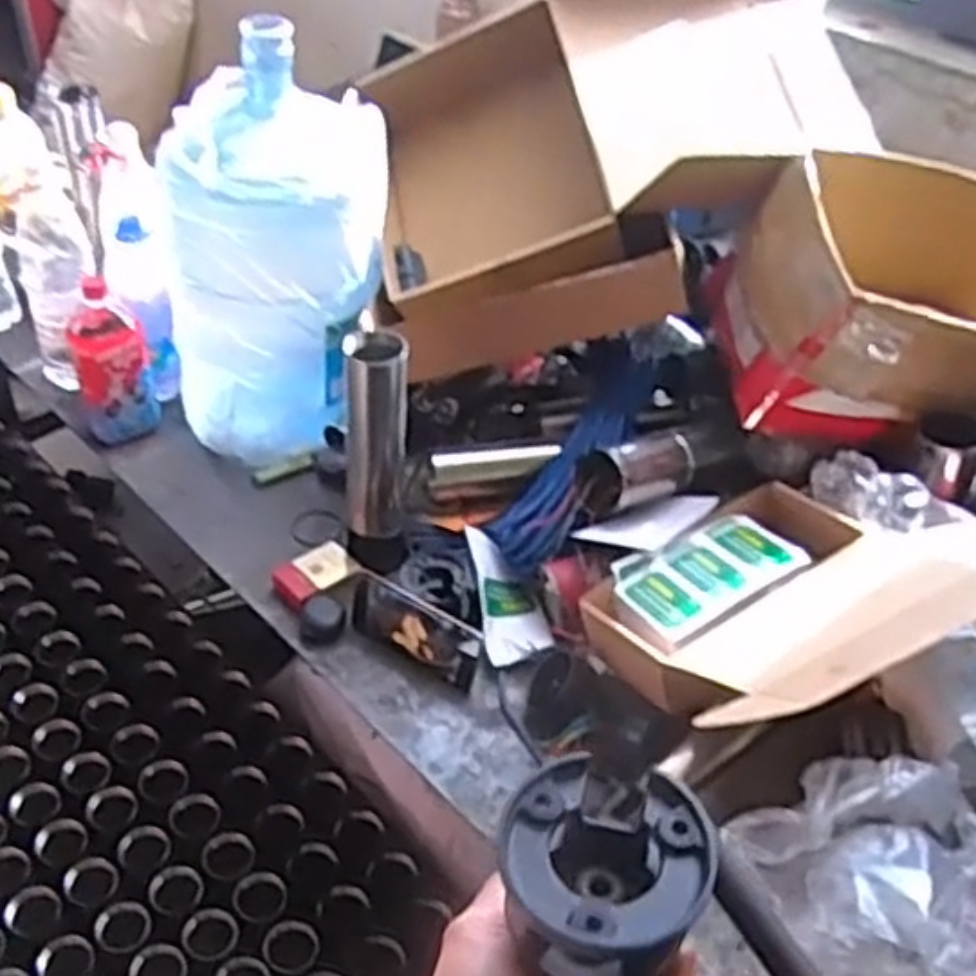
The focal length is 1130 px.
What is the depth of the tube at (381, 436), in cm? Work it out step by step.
Edge pixels: (379, 328), (379, 543)
Actual size ~ 23.5 cm
Size in the image = 543 - 328 = 215 px
Distance = focal length * actual size / size in the image = 1130 * 23.5 / 215 = 123.5 cm
